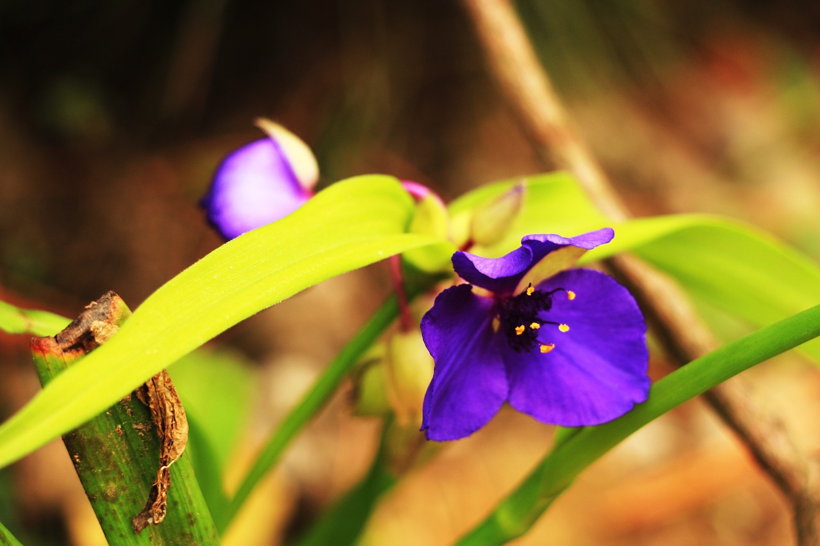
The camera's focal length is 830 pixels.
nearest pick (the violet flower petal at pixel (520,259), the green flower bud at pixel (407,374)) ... violet flower petal
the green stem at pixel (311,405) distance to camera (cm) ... 13.6
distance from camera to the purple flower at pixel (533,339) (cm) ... 11.5
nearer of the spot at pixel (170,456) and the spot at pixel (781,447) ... spot at pixel (170,456)
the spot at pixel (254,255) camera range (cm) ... 10.3
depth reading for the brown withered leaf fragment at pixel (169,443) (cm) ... 9.9
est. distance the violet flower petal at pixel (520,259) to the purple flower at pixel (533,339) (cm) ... 1.5
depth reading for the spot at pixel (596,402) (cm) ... 11.0
